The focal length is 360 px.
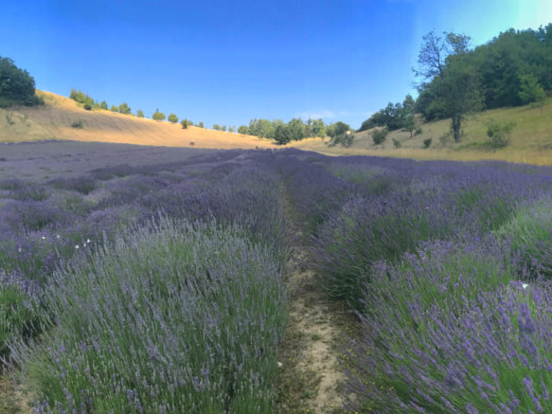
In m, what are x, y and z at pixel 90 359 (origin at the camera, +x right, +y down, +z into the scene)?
(-0.87, 0.71, 1.69)

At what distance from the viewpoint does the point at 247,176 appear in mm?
8945

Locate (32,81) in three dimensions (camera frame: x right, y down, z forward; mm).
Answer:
(-48627, -25138, 72409)

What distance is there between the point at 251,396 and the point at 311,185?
6.12m

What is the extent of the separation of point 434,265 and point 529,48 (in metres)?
74.4

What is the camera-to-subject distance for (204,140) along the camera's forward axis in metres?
72.8

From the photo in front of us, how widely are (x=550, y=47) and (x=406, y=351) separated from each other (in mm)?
73557

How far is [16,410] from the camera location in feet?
6.69

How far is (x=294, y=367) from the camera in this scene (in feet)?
7.67

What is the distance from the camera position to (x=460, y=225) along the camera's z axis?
3168 mm

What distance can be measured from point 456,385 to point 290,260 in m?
3.27

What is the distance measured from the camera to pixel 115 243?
3303 mm

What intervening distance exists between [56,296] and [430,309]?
7.35ft

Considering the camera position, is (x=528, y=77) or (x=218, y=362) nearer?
(x=218, y=362)

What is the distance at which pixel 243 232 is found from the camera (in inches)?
138

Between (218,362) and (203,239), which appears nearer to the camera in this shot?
(218,362)

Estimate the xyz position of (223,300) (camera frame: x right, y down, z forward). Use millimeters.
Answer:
(-311, 562, 2157)

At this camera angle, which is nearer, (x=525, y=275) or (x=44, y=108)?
(x=525, y=275)

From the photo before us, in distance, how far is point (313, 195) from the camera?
6225 millimetres

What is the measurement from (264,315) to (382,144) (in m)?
52.7

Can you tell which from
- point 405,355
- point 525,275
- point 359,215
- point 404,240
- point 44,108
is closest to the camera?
point 405,355

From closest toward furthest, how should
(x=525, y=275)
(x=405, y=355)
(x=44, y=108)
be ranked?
(x=405, y=355), (x=525, y=275), (x=44, y=108)

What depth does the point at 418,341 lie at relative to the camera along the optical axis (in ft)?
5.29
